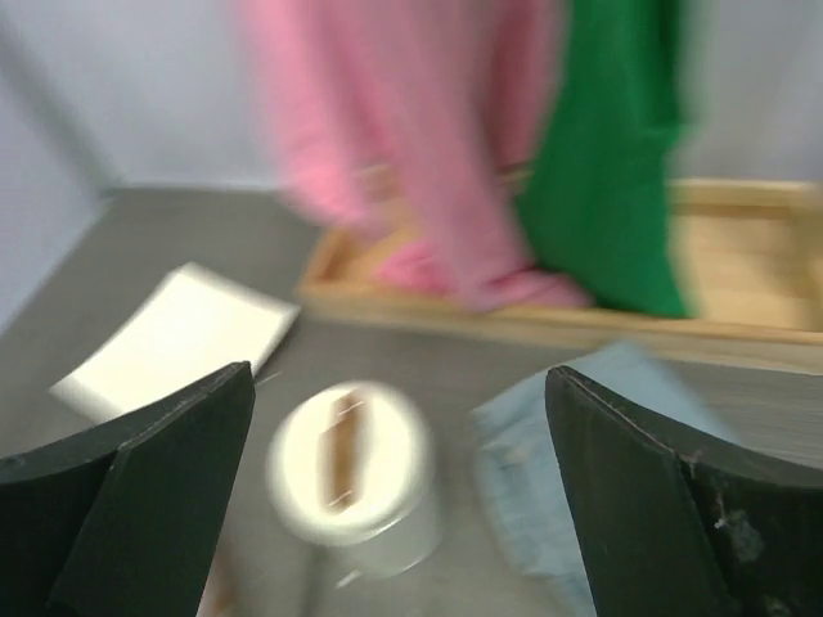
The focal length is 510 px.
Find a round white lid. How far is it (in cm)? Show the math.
Pixel: (392, 442)
Edges: (309, 400), (388, 522)
Size in the image = sqrt((388 - 309)**2 + (522 - 400)**2) = 145 px
Physical size ~ 10.4 cm
Depth = focal length * physical size / size in the image = 510 * 10.4 / 145 = 36.6 cm
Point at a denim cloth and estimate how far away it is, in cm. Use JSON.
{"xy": [516, 463], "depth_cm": 43.2}
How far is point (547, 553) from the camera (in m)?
0.41
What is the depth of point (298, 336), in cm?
61.7
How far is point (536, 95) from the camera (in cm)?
55.9
